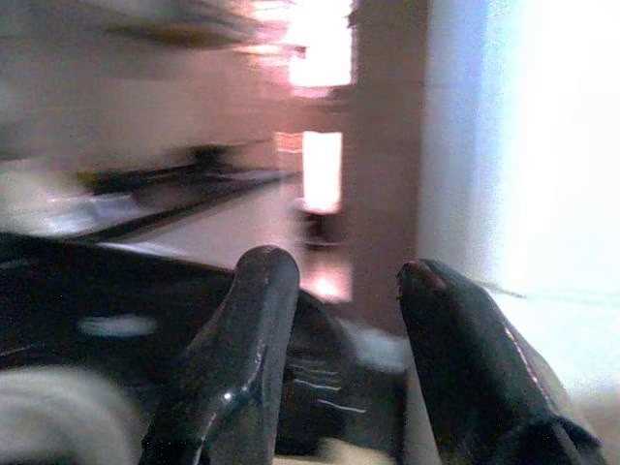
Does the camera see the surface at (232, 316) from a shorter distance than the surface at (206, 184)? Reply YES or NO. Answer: YES
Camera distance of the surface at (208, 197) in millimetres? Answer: The depth is 868 mm.
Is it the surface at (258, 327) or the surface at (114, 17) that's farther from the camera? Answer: The surface at (114, 17) is further.
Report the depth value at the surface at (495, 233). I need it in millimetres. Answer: About 324 mm.
